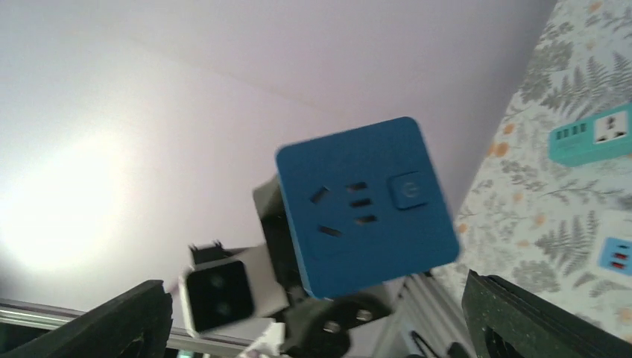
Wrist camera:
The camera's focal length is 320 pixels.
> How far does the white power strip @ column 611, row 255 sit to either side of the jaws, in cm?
Right by 31.0cm
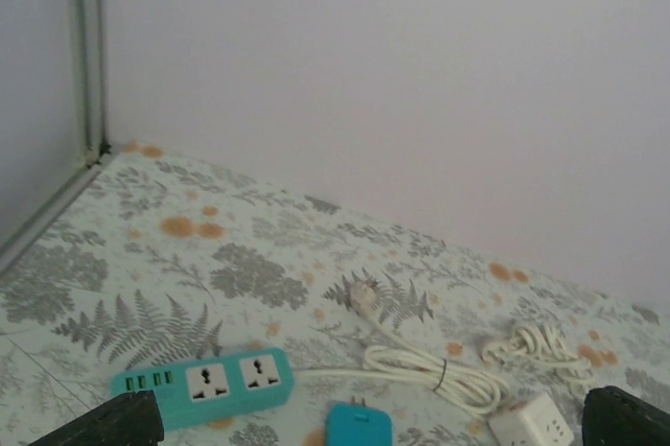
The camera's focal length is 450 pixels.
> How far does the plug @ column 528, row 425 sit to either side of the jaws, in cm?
Right by 16.7cm
